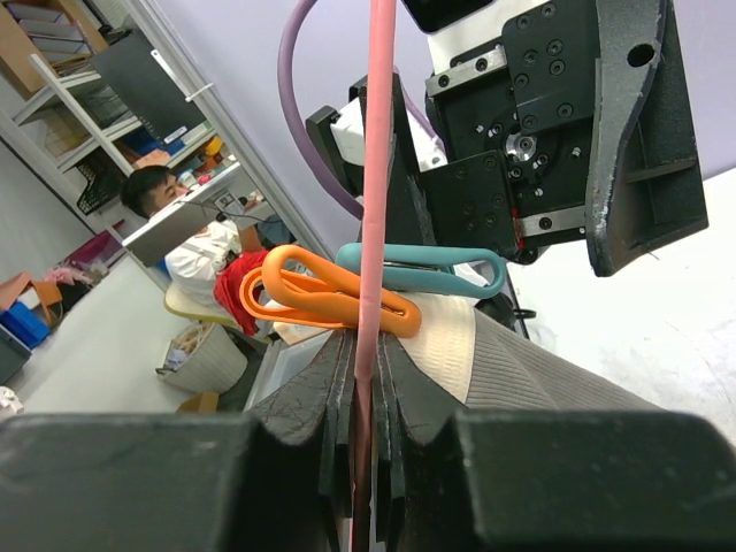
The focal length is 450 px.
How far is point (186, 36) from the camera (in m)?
0.705
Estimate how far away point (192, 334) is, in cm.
271.0
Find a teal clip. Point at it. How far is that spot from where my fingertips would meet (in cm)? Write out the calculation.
Where the fingertips would meet: at (356, 331), depth ≈ 14.9 cm
Teal clip: at (420, 269), depth ≈ 16.7 cm
Ahead = object depth - fingertip depth = 16.7 - 14.9 = 1.8 cm
Right of the fingertips ≈ 2.3 cm
Down from the fingertips ≈ -2.0 cm
Total distance = sqrt(ahead^2 + right^2 + down^2) = sqrt(1.8^2 + 2.3^2 + (-2.0)^2) = 3.5 cm
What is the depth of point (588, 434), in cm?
3.2
